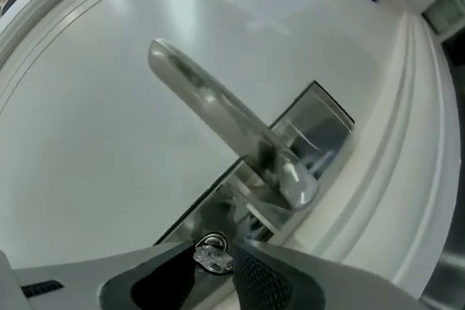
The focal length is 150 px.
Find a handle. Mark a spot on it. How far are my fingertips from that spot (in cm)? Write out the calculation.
Where the fingertips would meet: pixel (204, 237), depth ≈ 10.7 cm
Handle: pixel (272, 161), depth ≈ 7.3 cm
Forward = object depth - fingertip depth = 7.3 - 10.7 = -3.4 cm
Right of the fingertips ≈ 3.6 cm
Down from the fingertips ≈ -5.5 cm
Distance = √(forward² + right² + down²) = √((-3.4)² + 3.6² + (-5.5)²) = 7.4 cm
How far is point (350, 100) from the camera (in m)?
0.145
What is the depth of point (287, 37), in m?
0.159
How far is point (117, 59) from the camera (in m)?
0.159
